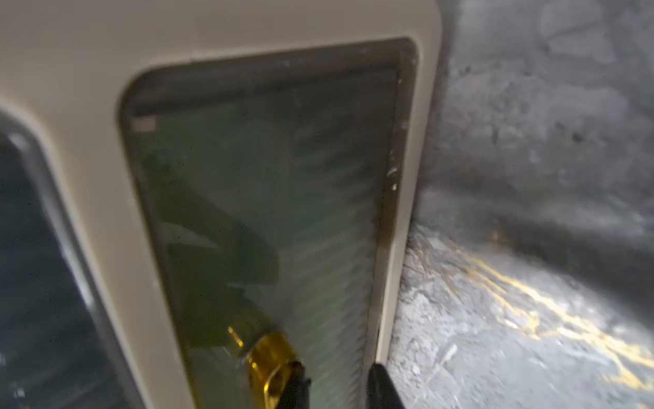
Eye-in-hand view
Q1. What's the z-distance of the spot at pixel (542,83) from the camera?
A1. Around 7.4 cm

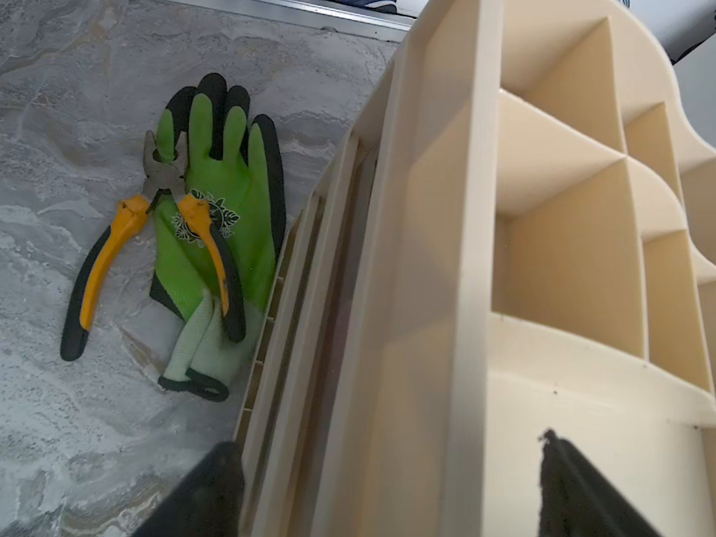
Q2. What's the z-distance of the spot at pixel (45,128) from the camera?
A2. Around 33.1 cm

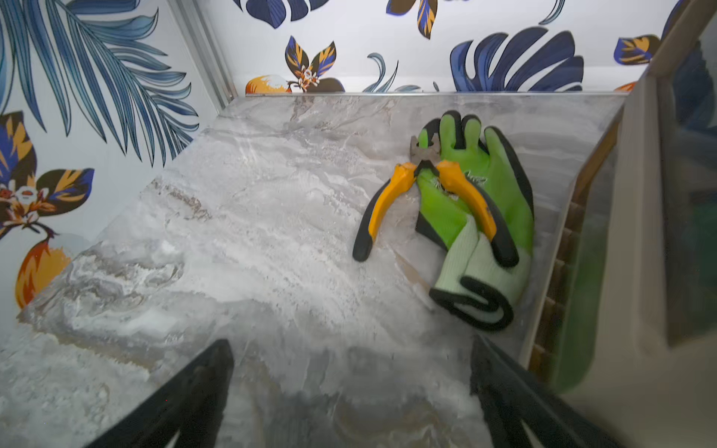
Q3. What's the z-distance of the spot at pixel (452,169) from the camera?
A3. Around 22.1 cm

